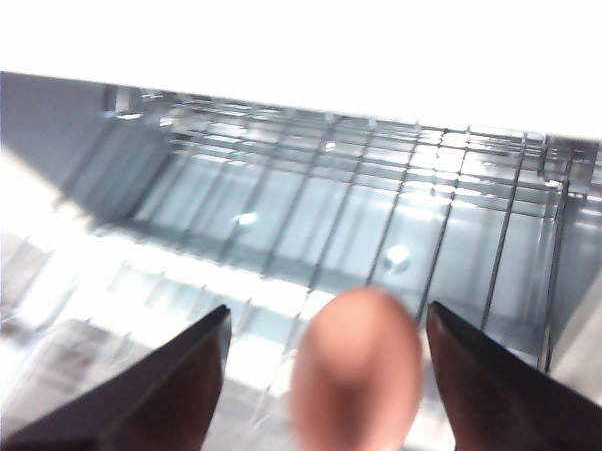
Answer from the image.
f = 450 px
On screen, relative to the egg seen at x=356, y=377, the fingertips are higher.
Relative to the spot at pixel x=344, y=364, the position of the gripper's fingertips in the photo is higher.
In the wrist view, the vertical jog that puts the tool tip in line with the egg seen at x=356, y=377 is 1.7 centimeters down.
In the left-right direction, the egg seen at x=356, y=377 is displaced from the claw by 0.7 centimeters to the right.
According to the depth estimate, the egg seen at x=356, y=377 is 12.6 centimeters from the camera.
